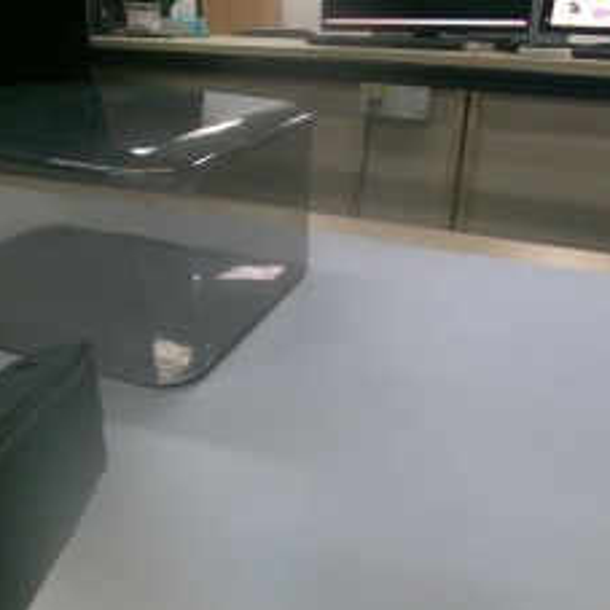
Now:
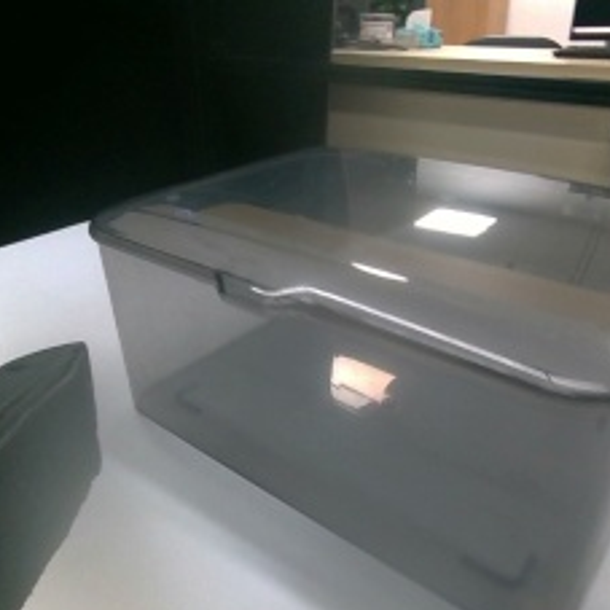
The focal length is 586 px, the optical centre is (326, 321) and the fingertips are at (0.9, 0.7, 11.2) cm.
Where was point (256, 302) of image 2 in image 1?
out of view
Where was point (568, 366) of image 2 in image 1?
[151, 163]
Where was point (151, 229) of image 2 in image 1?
out of view
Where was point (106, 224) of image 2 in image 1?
out of view
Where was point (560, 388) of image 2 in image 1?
[137, 175]
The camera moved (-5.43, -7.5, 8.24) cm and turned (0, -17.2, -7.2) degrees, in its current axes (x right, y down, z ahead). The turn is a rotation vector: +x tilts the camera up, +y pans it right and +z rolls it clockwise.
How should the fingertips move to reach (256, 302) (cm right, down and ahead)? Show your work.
Match in image 1: out of view, so can't triangulate
Depth ≈ 20.0 cm
Right of the camera = (x − centre x) × depth / focal length = (256 − 326) × 20.0 / 586 = -2.4 cm
Down from the camera = (y − centre y) × depth / focal length = (302 − 321) × 20.0 / 586 = -0.6 cm
From the fingertips = (right, down, depth) − fingertips = (-2.4, -0.6, 20.0) − (0.9, 0.7, 11.2) = (-3.3, -1.3, 8.8) cm
Would closing now pinch that exact spot? no
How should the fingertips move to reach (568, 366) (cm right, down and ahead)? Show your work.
Match in image 1: (151, 163)
Lens distortion: small
Without the rotation = (151, 163) rotated by (0, 17.2, 7.2) degrees = (352, 160)
Shift in x = 352 − 568 = -216 px
Pixels from centre = 352 − 326 = 26 px
Depth = (focal length × move right − pixels from centre × move ahead) / shift = (586 × (-5.43) − 26 × 8.24) / (-216) = (-3181.98 − 214.24) / (-216) = -3396.22 / (-216) = 15.7 cm
Right of the camera = (x − centre x) × depth / focal length = (568 − 326) × 15.7 / 586 = 6.5 cm
Down from the camera = (y − centre y) × depth / focal length = (366 − 321) × 15.7 / 586 = 1.2 cm
From the fingertips = (right, down, depth) − fingertips = (6.5, 1.2, 15.7) − (0.9, 0.7, 11.2) = (5.6, 0.5, 4.5) cm
Would closing now pinch that exact spot? no
